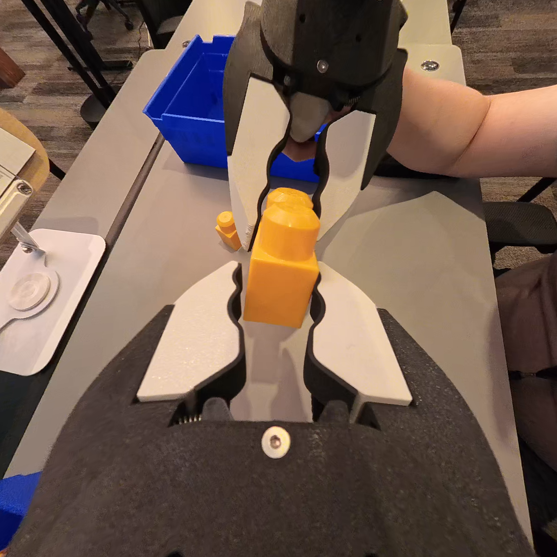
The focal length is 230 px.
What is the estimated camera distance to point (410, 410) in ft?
0.197

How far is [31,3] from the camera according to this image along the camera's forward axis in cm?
116.6

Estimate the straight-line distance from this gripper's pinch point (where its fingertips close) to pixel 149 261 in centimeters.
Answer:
31.2

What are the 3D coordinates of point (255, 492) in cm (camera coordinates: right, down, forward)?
(-0.4, 3.9, 4.3)

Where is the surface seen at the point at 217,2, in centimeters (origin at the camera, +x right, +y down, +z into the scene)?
(-19.1, -86.1, 72.9)

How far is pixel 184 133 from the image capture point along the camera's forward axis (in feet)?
1.220

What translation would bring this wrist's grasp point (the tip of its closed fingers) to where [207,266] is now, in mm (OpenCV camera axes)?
(-109, -11, 220)

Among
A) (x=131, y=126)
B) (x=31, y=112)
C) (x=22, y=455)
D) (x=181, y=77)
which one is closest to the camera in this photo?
(x=22, y=455)

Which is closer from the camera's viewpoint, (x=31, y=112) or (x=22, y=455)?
(x=22, y=455)

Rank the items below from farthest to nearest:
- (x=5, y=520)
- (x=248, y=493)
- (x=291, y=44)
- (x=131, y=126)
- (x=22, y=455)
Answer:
(x=131, y=126) > (x=22, y=455) > (x=5, y=520) > (x=291, y=44) > (x=248, y=493)

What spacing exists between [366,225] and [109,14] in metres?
3.563

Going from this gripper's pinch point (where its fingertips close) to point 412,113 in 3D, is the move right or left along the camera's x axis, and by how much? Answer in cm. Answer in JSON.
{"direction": "right", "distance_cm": 15.8}

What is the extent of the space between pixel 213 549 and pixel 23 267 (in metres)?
0.542

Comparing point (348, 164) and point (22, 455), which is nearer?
point (348, 164)

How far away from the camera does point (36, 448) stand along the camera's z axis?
29.1cm

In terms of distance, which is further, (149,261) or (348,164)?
(149,261)

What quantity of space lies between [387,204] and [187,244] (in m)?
0.331

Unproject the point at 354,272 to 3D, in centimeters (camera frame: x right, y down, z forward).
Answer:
(11.0, -0.8, 33.9)

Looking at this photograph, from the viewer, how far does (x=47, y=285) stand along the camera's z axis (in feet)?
1.196

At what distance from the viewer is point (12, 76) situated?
6.310 ft

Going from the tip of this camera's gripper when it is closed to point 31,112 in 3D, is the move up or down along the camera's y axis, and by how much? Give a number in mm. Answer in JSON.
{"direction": "up", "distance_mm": 1271}

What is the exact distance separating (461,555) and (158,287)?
38.6cm

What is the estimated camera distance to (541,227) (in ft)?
1.475

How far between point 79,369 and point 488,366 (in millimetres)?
529

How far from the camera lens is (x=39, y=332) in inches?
13.56

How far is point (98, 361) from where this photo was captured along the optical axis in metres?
0.325

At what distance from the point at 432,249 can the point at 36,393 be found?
23.14 inches
